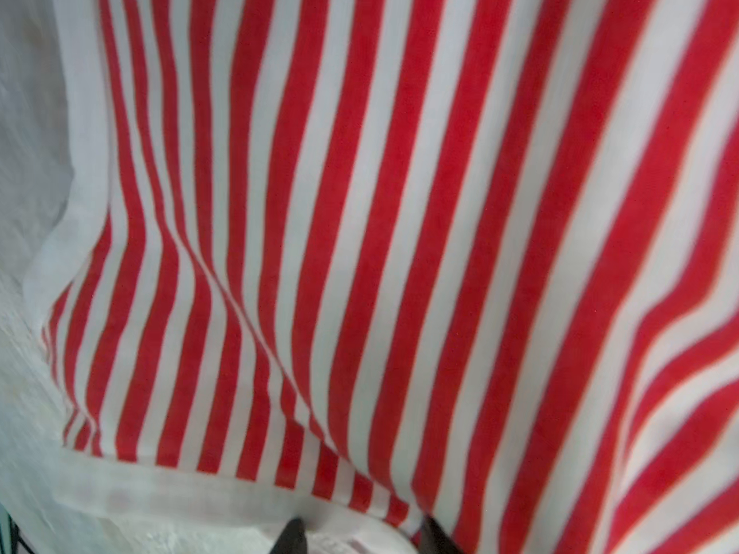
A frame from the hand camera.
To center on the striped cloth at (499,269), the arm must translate right.
